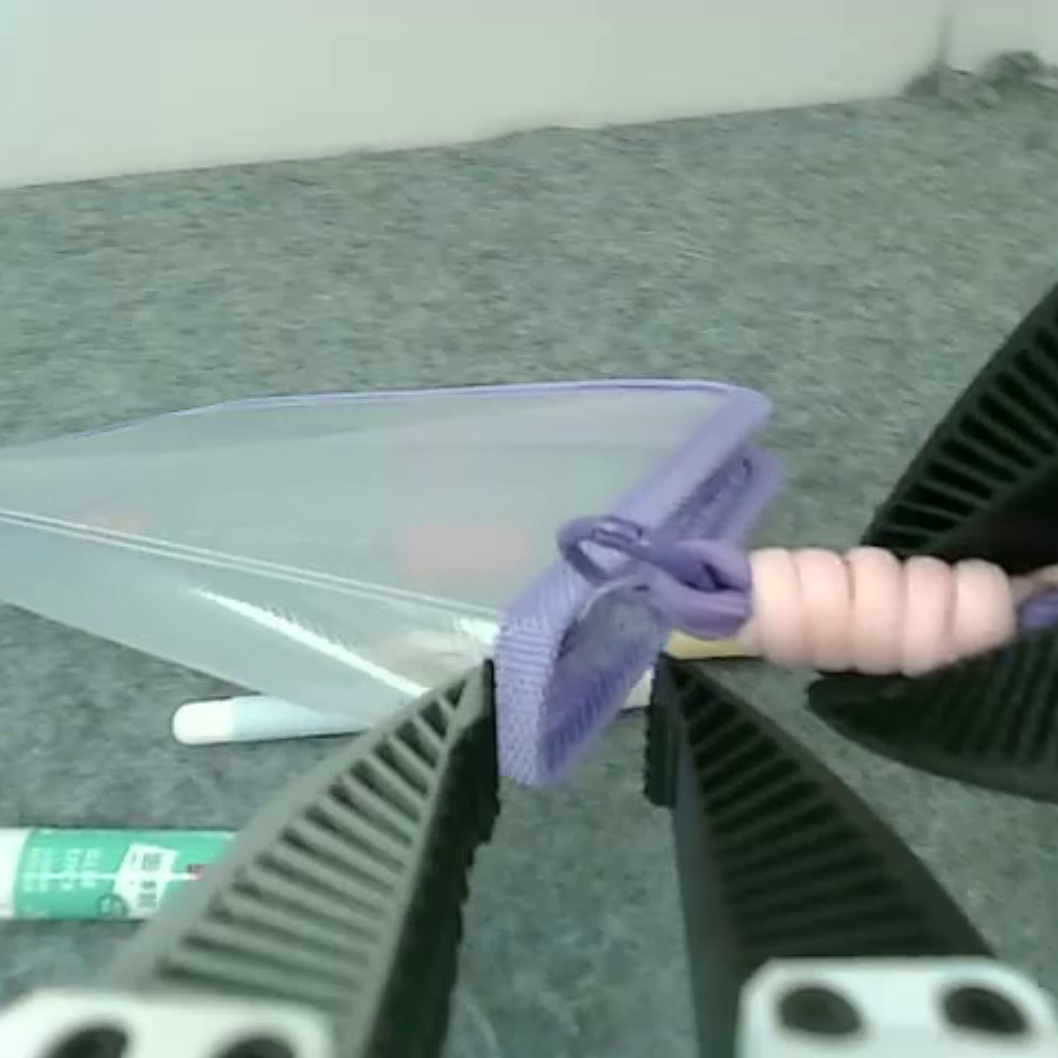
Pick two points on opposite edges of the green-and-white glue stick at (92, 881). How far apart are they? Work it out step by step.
True size ≈ 1.9 cm
Opposite edges: (92, 829), (92, 920)
Apparent size = 920 - 829 = 91 px
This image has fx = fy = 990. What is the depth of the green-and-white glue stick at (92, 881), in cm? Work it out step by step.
Distance from the camera = focal length · true size / apparent size = 990 · 1.9 / 91 = 20.7 cm
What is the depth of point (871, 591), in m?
0.13
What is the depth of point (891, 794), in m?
0.29
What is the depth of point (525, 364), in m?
0.39
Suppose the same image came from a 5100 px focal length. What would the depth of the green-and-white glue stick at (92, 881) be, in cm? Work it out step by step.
Distance from the camera = focal length · true size / apparent size = 5100 · 1.9 / 91 = 106.5 cm
